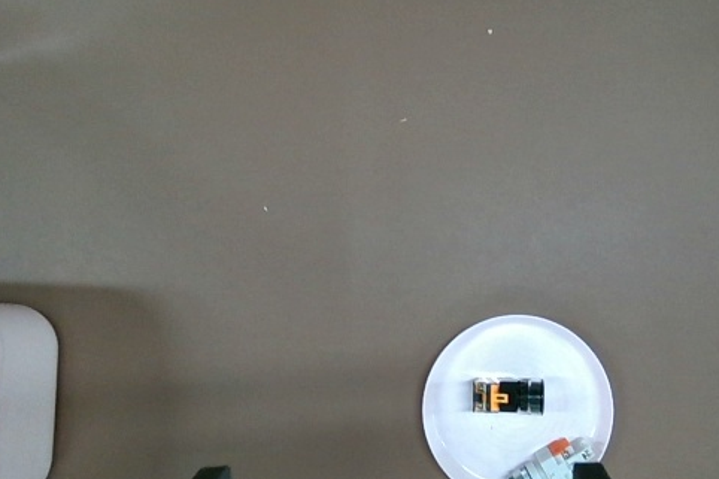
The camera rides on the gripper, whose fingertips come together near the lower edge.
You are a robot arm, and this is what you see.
Is it a move to the right to line the TCP up with the switch @ (x=506, y=396)? Yes
